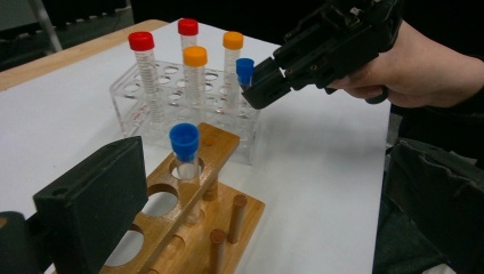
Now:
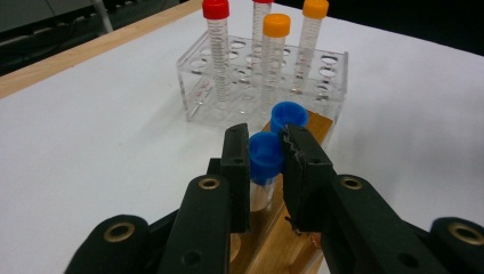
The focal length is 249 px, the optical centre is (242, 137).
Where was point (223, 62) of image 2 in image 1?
[153, 87]
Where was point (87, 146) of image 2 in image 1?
[17, 171]
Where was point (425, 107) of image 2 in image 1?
[341, 121]
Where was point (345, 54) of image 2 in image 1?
hidden
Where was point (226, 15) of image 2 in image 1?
[152, 46]
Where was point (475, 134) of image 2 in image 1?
[377, 142]
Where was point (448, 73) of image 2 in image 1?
hidden
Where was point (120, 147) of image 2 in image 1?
[54, 170]
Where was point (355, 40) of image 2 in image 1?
hidden
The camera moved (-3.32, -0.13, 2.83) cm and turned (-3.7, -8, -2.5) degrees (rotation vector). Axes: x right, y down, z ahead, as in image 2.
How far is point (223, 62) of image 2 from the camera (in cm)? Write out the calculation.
Same point in image 1: (153, 87)
Lens distortion: small
Without the rotation = (153, 87) rotated by (3.7, 8, 2.5) degrees = (192, 69)
Parallax in x = 192 - 223 = -31 px
Pixels from centre = 192 - 242 = -50 px
Depth = (focal length × move right - pixels from centre × move ahead) / parallax = (249 × (-3.32) - (-50) × 2.83) / (-31) = (-826.68 - (-141.5)) / (-31) = -685.18 / (-31) = 22.1 cm
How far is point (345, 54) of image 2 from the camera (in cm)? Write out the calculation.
Same point in image 1: hidden, so can't triangulate
Depth ≈ 24.5 cm
